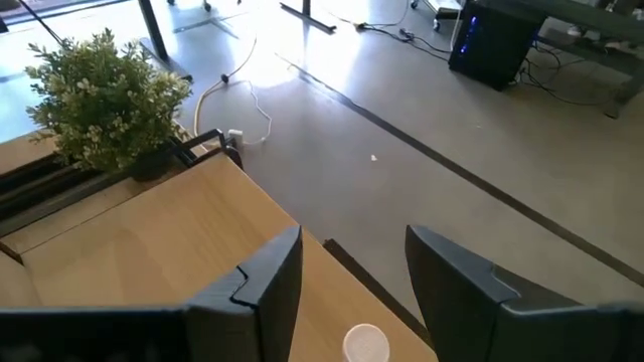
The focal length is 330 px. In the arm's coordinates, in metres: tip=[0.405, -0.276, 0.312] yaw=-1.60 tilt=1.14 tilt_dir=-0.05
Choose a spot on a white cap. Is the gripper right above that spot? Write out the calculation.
White cap: pixel (365, 346)
Going straight down, the gripper lands at: (339, 345)
Gap right in the image ≈ 0.015 m
Gap up in the image ≈ 0.000 m
Image right, in the arm's axes = (cos(yaw), sin(yaw)) = (cos(-1.60), sin(-1.60)) = (-0.029, -1.000)
Image up, in the arm's axes = (-sin(yaw), cos(yaw)) = (1.000, -0.029)
Move = gap right × image right + gap up × image up = 0.015 × (-0.029, -1.000) + 0.000 × (1.000, -0.029) = (0.000, -0.015) m
New position = tip + move = (0.405, -0.276) + (0.000, -0.015) = (0.405, -0.291) m
Length of the move = √(0.000² + (-0.015)²) = 0.015 m
Lined up (within 0.02 m)? 0.015 < 0.02, so yes
